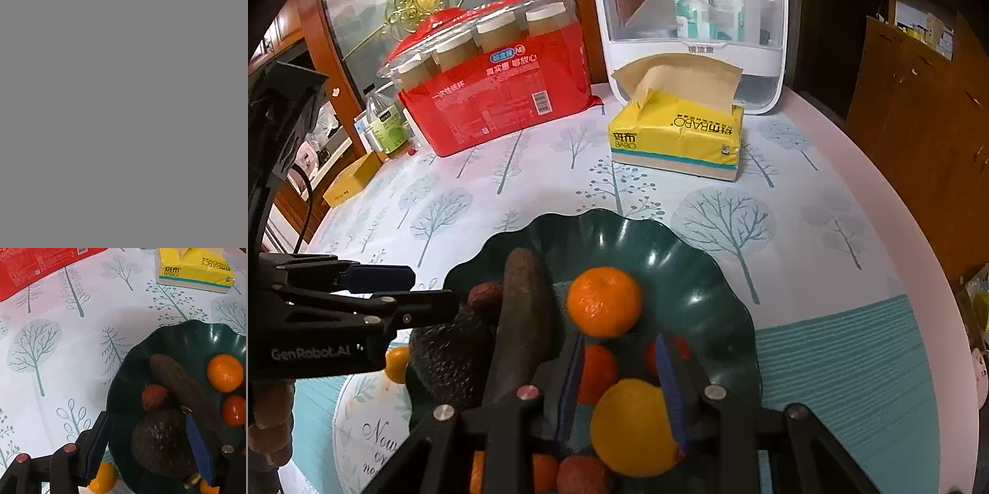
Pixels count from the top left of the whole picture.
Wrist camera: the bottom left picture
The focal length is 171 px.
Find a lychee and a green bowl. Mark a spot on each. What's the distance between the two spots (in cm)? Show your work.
Lychee: at (153, 396), depth ≈ 16.5 cm
Green bowl: at (192, 339), depth ≈ 20.9 cm
Offset in the image plane ≈ 8.3 cm
Depth offset = 20.9 - 16.5 = 4.4 cm
Total distance = √(offset in the image plane² + depth offset²) = √(8.3² + 4.4²) = 9.4 cm
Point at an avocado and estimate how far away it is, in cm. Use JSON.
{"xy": [162, 442], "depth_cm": 12.6}
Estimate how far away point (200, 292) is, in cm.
26.9
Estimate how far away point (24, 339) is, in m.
0.21
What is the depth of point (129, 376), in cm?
18.2
